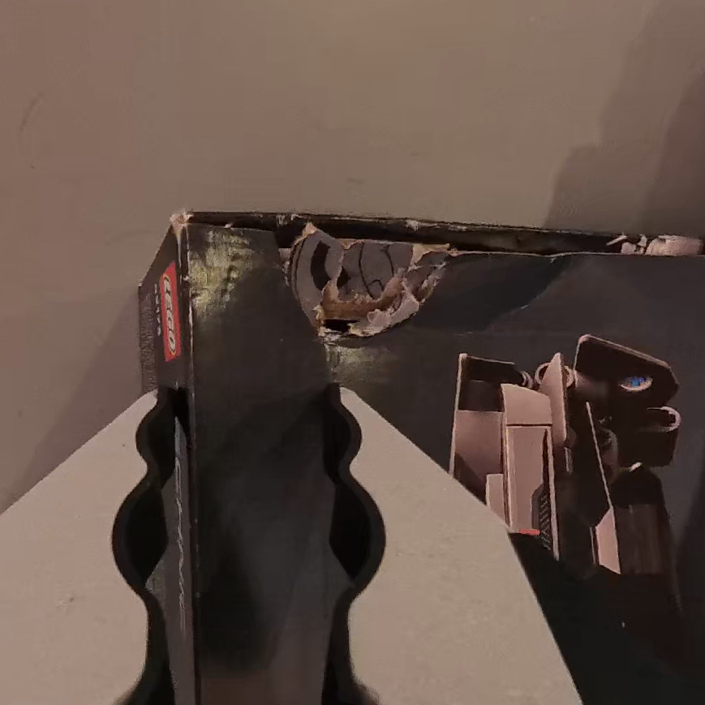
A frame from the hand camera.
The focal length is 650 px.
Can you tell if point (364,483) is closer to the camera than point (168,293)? yes
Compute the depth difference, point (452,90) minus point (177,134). 1.7 inches
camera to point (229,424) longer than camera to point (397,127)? no
